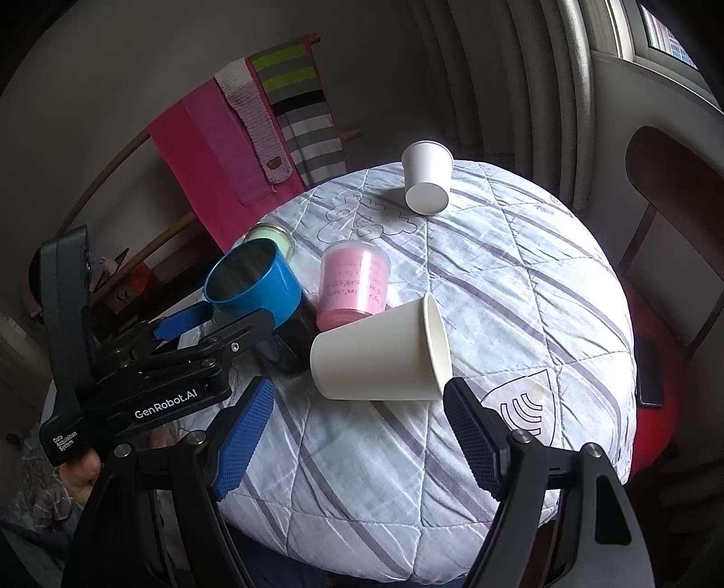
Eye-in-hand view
depth at the white paper cup at (380, 353): 6.6 inches.
the pink jar at (353, 284) distance from viewpoint: 9.1 inches.
nearest pick (the spot at pixel (364, 116), the spot at pixel (341, 307)): The spot at pixel (341, 307).
closer one (the spot at pixel (350, 156), the spot at pixel (468, 512)): The spot at pixel (468, 512).
the spot at pixel (378, 154) camera distance: 52.3 inches.
the spot at pixel (240, 257) distance to camera: 8.1 inches.
